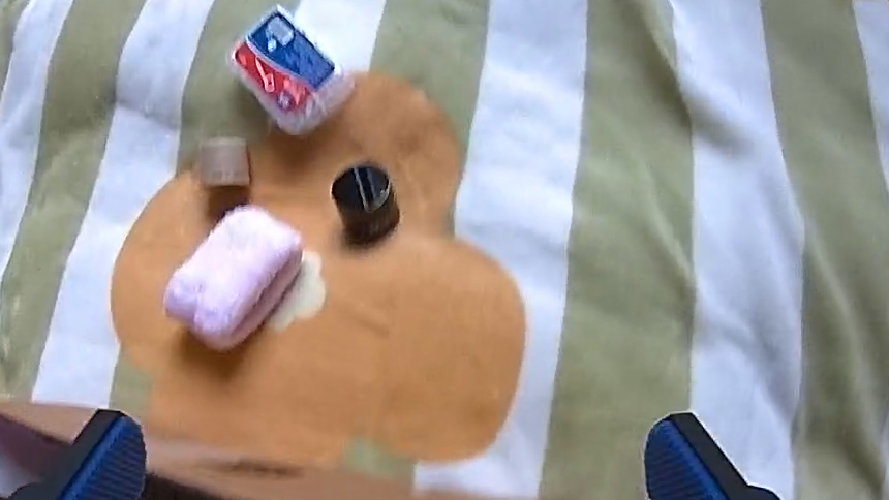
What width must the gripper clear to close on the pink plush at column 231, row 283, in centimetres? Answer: 5.4 cm.
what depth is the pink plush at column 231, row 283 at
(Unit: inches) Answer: 13.1 in.
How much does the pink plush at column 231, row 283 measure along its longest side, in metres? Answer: 0.078 m.
